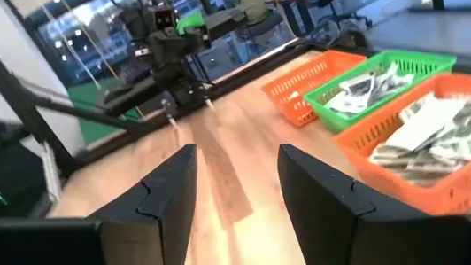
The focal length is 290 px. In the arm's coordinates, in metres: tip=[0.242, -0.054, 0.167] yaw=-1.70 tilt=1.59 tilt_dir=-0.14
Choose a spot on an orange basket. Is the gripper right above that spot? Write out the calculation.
Orange basket: pixel (458, 192)
Where the gripper would land: below the image
Offset right in the image ≈ 0.115 m
Offset up in the image ≈ 0.083 m
Image right, in the arm's axes = (cos(yaw), sin(yaw)) = (cos(-1.70), sin(-1.70)) = (-0.129, -0.992)
Image up, in the arm's axes = (-sin(yaw), cos(yaw)) = (0.992, -0.129)
Move = offset right · image right + offset up · image up = 0.115 · (-0.129, -0.992) + 0.083 · (0.992, -0.129) = (0.068, -0.125) m
Target = tip + move = (0.242, -0.054) + (0.068, -0.125) = (0.310, -0.179) m
Distance to move = √(0.068² + (-0.125)²) = 0.142 m
Lined up (within 0.02 m)? 0.142 ≥ 0.02, so no
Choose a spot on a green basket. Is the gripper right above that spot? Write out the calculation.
Green basket: pixel (422, 64)
Where the gripper would land: below the image
Offset right in the image ≈ 0.221 m
Offset up in the image ≈ 0.269 m
Image right, in the arm's axes = (cos(yaw), sin(yaw)) = (cos(-1.70), sin(-1.70)) = (-0.129, -0.992)
Image up, in the arm's axes = (-sin(yaw), cos(yaw)) = (0.992, -0.129)
Move = offset right · image right + offset up · image up = 0.221 · (-0.129, -0.992) + 0.269 · (0.992, -0.129) = (0.238, -0.254) m
Target = tip + move = (0.242, -0.054) + (0.238, -0.254) = (0.480, -0.308) m
Distance to move = √(0.238² + (-0.254)²) = 0.348 m
Lined up (within 0.02 m)? 0.348 ≥ 0.02, so no
